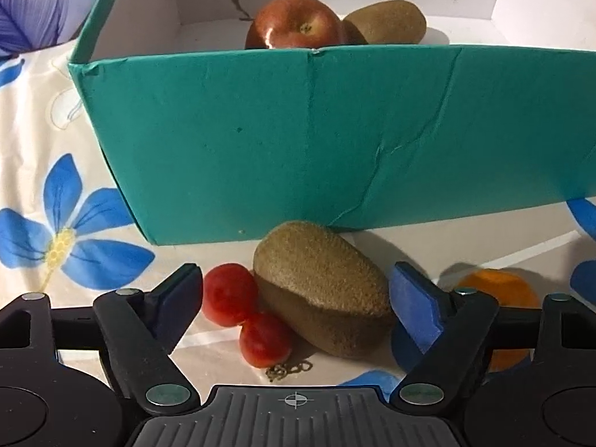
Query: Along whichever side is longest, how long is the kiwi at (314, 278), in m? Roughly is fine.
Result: 0.06 m
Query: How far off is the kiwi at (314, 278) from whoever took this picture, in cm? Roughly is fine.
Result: 16 cm
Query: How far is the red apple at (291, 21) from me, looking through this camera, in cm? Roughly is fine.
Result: 24 cm
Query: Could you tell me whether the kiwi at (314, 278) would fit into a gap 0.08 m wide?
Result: yes
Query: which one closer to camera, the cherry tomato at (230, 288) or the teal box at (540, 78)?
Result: the teal box
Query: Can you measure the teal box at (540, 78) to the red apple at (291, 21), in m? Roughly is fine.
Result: 0.15 m
